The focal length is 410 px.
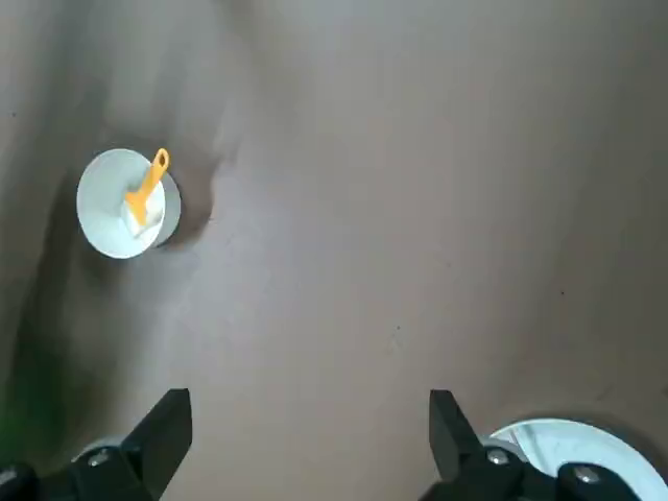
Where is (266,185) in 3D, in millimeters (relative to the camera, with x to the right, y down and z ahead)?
(-75, -73, 442)

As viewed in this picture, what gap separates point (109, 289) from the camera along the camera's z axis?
0.508m

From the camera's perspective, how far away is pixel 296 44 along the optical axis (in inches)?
16.69

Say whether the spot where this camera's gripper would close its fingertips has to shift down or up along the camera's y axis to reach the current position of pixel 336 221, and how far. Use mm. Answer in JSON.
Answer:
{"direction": "up", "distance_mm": 86}

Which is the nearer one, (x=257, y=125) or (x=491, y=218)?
(x=491, y=218)

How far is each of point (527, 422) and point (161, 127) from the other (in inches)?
19.74

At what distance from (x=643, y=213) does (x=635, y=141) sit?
0.063m

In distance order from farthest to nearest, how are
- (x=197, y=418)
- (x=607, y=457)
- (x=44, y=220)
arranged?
1. (x=44, y=220)
2. (x=197, y=418)
3. (x=607, y=457)

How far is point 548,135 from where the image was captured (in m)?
0.365

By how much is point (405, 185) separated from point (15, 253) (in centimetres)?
53.2

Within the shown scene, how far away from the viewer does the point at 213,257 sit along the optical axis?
46.5cm

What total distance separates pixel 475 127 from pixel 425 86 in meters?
0.064

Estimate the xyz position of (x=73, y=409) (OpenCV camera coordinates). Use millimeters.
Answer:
(-350, 211, 536)

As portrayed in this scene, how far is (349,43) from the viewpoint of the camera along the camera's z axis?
40.9 cm

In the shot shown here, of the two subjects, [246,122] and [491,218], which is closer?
[491,218]

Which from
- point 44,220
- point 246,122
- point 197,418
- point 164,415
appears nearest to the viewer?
point 164,415

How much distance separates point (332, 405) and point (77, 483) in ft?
1.217

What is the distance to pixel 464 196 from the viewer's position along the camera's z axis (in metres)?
0.387

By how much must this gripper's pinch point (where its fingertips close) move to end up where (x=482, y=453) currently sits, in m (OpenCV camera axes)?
(0.044, -0.006, -0.058)

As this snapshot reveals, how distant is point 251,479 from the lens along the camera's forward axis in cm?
46.9

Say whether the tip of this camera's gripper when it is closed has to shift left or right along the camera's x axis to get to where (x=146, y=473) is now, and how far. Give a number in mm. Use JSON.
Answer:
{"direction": "left", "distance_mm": 42}

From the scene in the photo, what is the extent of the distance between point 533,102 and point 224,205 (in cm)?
33.0

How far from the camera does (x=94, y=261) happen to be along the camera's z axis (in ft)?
1.681

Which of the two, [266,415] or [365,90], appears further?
[266,415]

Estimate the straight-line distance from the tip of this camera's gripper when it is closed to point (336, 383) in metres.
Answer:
0.291

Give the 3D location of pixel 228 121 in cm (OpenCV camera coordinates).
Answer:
(-12.0, -14.6, 45.0)

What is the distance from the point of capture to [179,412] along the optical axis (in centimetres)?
12.8
